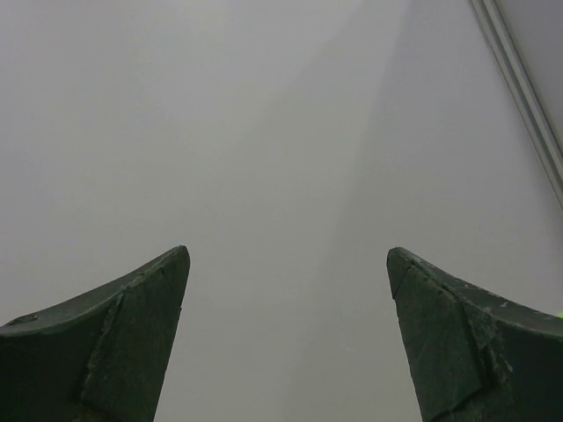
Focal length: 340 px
[request] I want to know how far the wall @ (x=286, y=256) is from point (x=144, y=75). In cm, please. Leave out the unit.
[reply] 28.5
[request] Looking at this photo, what's the depth of the wall @ (x=286, y=256)? In cm, please. Leave out the unit.
[reply] 44.8
[request] Point (x=480, y=192) and point (x=84, y=214): which of them is farther from the lens?
[reply] point (x=480, y=192)
[request] Please give distance of point (x=84, y=214) from point (x=480, y=192). In cm, please. Leave out the unit.
[reply] 60.7
